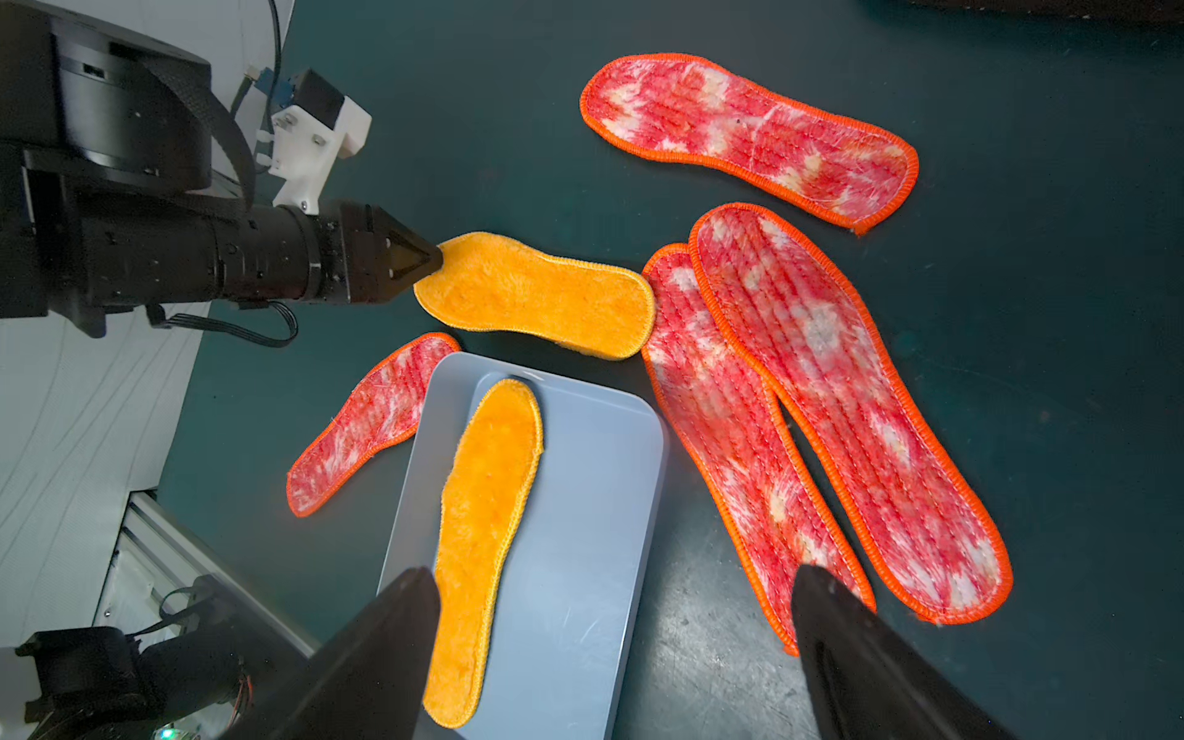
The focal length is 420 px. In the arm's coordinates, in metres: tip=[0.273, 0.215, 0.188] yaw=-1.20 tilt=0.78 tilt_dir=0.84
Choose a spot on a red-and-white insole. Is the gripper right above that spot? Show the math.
Red-and-white insole: pixel (787, 306)
Going straight down, the gripper lands at: (721, 513)
Error right in the picture ≈ 0.043 m
Error up in the picture ≈ 0.114 m
Picture right, in the arm's axes = (cos(yaw), sin(yaw)) = (cos(-1.20), sin(-1.20)) = (0.362, -0.932)
Picture up, in the arm's axes = (-sin(yaw), cos(yaw)) = (0.932, 0.362)
Move = error right × picture right + error up × picture up = 0.043 × (0.362, -0.932) + 0.114 × (0.932, 0.362) = (0.122, 0.001) m
Target = tip + move = (0.273, 0.215) + (0.122, 0.001) = (0.395, 0.216) m
Distance to move = √(0.122² + 0.001²) = 0.122 m
Lined up (within 0.02 m)? 0.122 ≥ 0.02, so no
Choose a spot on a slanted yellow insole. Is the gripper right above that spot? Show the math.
Slanted yellow insole: pixel (499, 286)
Going straight down, the gripper lands at: (721, 513)
Error right in the picture ≈ -0.166 m
Error up in the picture ≈ 0.155 m
Picture right, in the arm's axes = (cos(yaw), sin(yaw)) = (cos(-1.20), sin(-1.20)) = (0.362, -0.932)
Picture up, in the arm's axes = (-sin(yaw), cos(yaw)) = (0.932, 0.362)
Move = error right × picture right + error up × picture up = -0.166 × (0.362, -0.932) + 0.155 × (0.932, 0.362) = (0.084, 0.211) m
Target = tip + move = (0.273, 0.215) + (0.084, 0.211) = (0.357, 0.426) m
Distance to move = √(0.084² + 0.211²) = 0.227 m
Lined up (within 0.02 m)? 0.227 ≥ 0.02, so no
